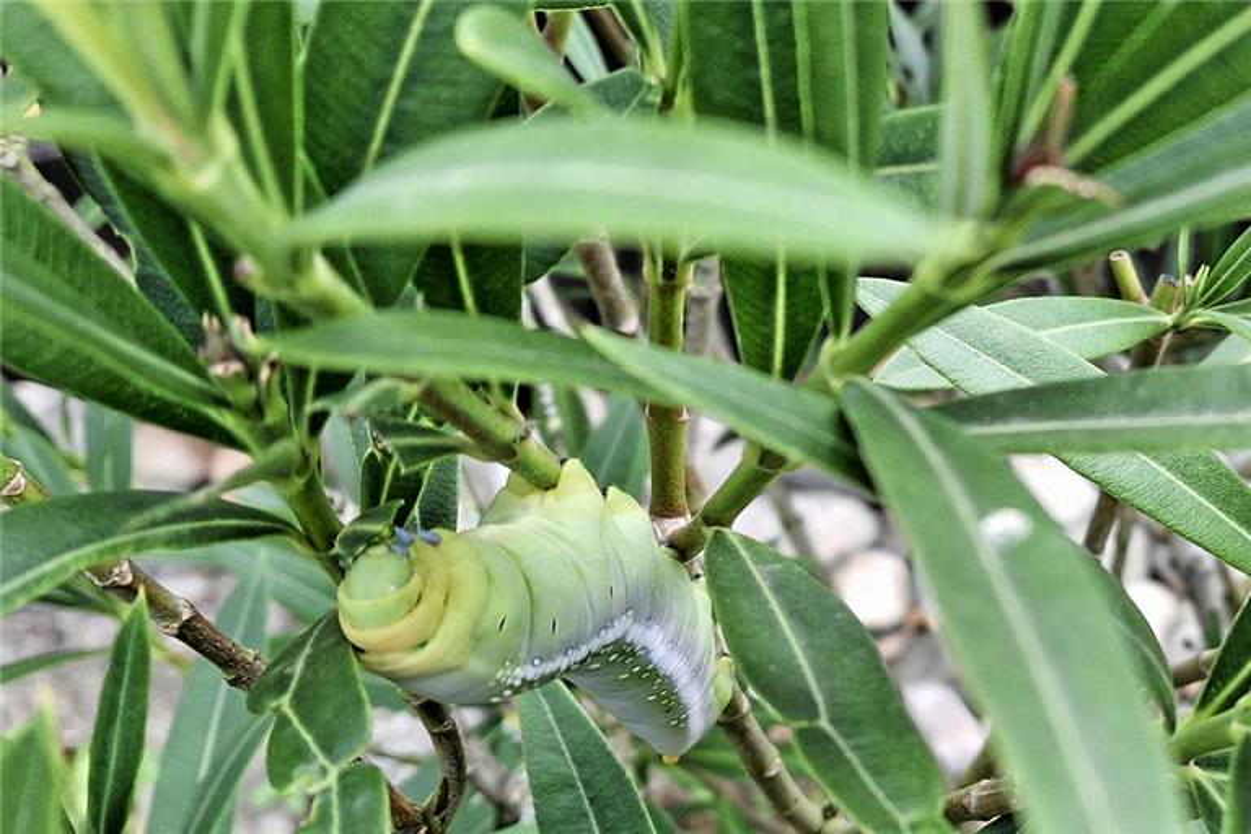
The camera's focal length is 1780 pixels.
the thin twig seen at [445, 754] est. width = 0.4 cm
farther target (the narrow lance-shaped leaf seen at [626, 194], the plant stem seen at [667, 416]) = the plant stem
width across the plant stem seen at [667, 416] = 0.5 cm
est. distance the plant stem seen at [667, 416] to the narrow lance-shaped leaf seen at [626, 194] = 9.8 cm
